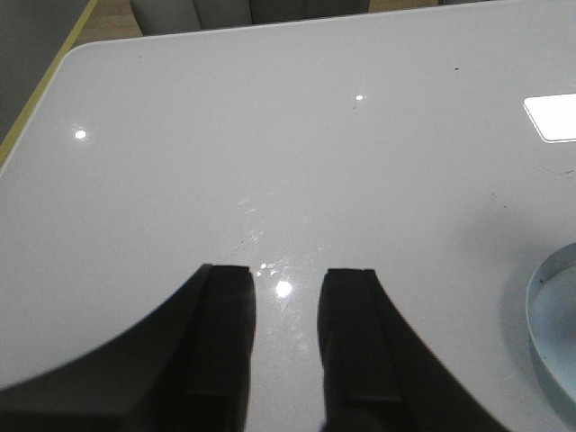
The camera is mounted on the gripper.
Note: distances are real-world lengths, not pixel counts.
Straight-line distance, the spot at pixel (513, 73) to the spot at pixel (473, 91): 0.070m.
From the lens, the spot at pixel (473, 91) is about 0.595m away.
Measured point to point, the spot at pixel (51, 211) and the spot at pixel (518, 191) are 0.529m apart.
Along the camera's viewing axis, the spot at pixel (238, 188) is 0.520m out.
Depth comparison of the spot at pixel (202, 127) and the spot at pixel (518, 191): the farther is the spot at pixel (202, 127).
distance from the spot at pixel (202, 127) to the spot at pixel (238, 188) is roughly 0.130m
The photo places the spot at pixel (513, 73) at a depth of 0.613m.
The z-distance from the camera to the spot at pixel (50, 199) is 0.537m.
